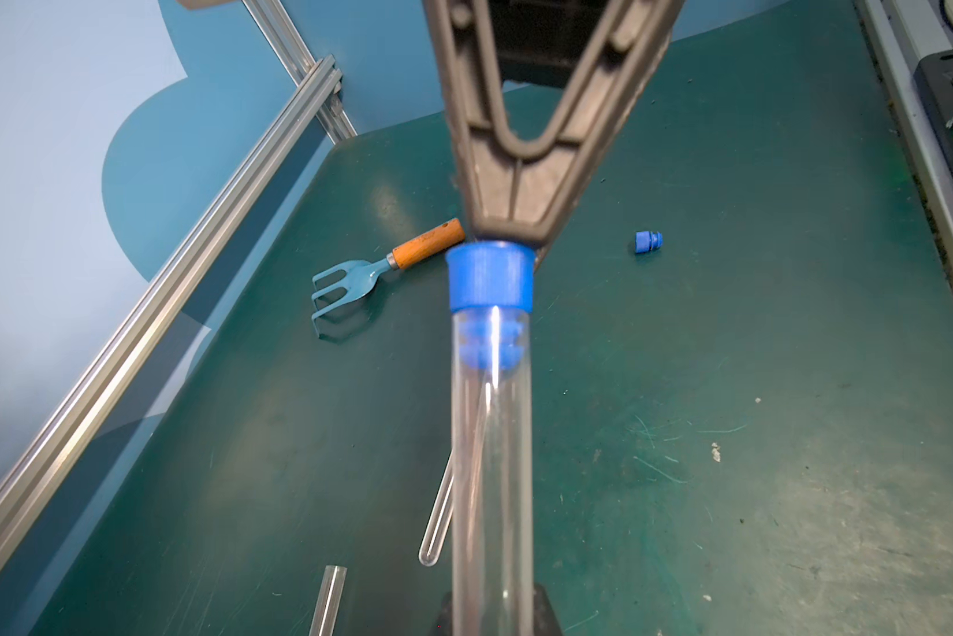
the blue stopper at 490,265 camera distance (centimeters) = 7
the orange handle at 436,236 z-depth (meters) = 0.41
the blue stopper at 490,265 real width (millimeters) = 16
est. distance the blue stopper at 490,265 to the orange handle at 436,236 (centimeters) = 36
